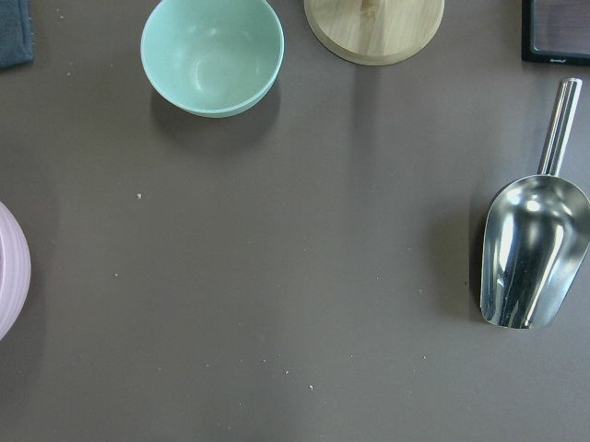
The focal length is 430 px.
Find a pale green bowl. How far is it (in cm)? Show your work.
Pixel: (212, 52)
Edge pixels: (141, 58), (281, 58)
Size in pixels = 281 − 141 = 140 px
Actual size ≈ 13.1 cm
Distance from the camera = focal length × actual size ÷ size in pixels = 430 × 13.1 ÷ 140 = 40.2 cm
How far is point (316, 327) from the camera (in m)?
0.418
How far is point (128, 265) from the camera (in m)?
0.428
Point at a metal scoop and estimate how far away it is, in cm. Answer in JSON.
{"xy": [537, 225], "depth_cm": 40.5}
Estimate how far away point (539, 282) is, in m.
0.402
